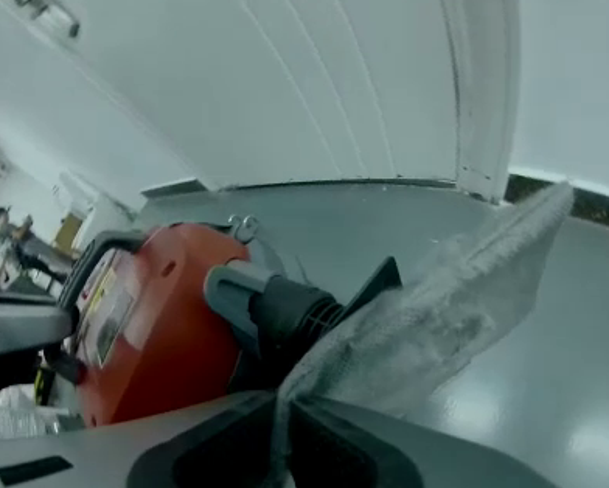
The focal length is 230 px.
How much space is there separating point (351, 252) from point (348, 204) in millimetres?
157

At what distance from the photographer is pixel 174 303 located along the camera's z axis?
11.8 centimetres

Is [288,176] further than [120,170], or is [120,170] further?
[120,170]

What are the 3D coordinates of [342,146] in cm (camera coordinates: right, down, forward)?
(10.0, -25.4, 60.5)

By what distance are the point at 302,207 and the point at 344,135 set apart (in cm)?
25.4

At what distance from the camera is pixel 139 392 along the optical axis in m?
0.095

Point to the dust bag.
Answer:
[452,289]

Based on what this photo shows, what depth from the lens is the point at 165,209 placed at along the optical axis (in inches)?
50.38

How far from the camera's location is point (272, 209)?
80.6cm

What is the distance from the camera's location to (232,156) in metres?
0.787

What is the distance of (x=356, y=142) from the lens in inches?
22.63

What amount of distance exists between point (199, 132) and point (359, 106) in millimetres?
523

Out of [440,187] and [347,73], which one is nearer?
[347,73]

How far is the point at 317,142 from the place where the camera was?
618mm

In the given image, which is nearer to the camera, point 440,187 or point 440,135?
point 440,135

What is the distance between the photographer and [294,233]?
702 millimetres

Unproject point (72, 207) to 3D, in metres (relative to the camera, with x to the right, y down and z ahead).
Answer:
(-2.834, -0.569, 2.177)

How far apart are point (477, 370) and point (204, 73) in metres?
0.886
